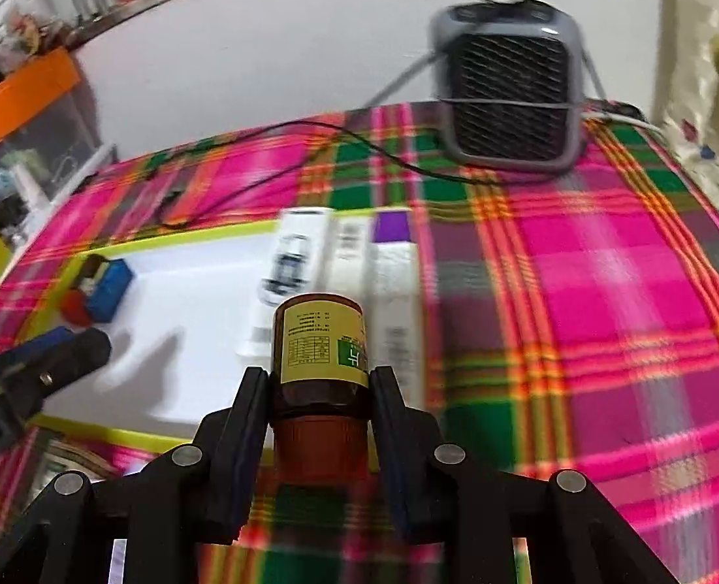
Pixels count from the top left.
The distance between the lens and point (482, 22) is 221 millimeters.
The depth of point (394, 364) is 169 millimeters.
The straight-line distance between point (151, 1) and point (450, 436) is 695 millimeters.
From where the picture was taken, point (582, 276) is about 225 millimeters away.
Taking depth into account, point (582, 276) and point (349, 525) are 193 millimeters apart.
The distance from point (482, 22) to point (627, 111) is 253 millimeters.
